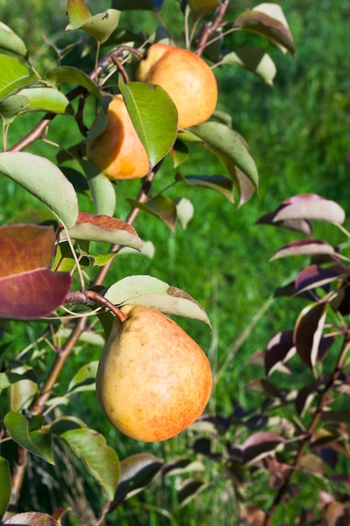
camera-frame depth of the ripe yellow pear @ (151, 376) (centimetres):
72.1
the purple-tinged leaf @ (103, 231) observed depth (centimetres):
72.9
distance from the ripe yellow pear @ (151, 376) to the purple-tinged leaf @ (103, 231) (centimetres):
10.1
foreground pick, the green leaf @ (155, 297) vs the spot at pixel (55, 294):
spot at pixel (55, 294)
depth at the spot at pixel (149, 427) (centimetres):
72.8
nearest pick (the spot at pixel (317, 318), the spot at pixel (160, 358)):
spot at pixel (160, 358)
